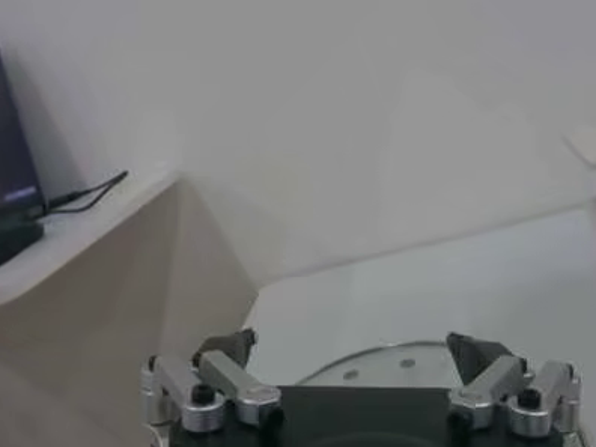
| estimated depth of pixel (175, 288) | 79.2 centimeters. |
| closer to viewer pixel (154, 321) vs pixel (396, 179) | Pixel (396, 179). |
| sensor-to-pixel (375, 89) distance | 62.8 centimeters. |
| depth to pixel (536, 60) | 57.9 centimeters. |
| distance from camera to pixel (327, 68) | 63.1 centimeters. |
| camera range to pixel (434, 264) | 62.8 centimeters. |
